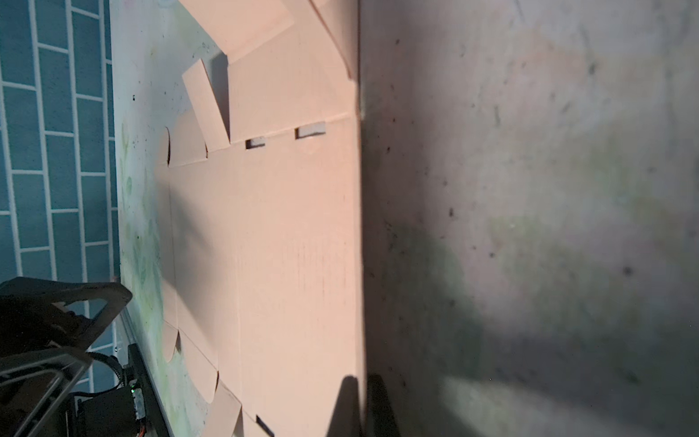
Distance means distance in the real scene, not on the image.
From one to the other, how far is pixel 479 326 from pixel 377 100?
70 mm

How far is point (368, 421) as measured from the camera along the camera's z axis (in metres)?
0.08

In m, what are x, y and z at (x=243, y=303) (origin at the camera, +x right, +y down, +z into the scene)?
(-0.059, 0.045, 0.171)

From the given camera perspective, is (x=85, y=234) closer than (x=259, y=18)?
No

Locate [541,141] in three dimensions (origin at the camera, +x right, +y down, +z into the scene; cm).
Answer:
(4.3, -1.6, 6.6)

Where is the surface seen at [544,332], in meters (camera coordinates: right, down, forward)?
(0.045, 0.024, 0.068)

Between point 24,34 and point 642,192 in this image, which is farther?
point 24,34

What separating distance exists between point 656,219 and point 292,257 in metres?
0.11

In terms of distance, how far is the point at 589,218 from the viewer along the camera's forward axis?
0.199ft

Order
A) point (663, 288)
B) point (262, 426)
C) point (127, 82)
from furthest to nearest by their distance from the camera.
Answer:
point (127, 82) → point (262, 426) → point (663, 288)

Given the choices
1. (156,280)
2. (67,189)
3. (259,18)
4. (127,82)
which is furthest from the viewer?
(67,189)

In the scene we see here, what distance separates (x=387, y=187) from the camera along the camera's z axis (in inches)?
3.83

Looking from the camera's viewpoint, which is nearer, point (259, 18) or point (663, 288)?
point (663, 288)

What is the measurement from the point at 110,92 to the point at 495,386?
727 millimetres

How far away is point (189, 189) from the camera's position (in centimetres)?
23.3

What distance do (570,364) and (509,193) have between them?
37mm

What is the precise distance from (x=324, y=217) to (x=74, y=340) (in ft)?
0.77

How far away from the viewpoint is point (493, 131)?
7.3 centimetres

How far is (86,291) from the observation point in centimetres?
20.9

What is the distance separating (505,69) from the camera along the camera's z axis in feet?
0.23

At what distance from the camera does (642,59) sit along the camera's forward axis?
0.05m

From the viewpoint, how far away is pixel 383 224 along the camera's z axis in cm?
10.0

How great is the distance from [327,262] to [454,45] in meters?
0.08
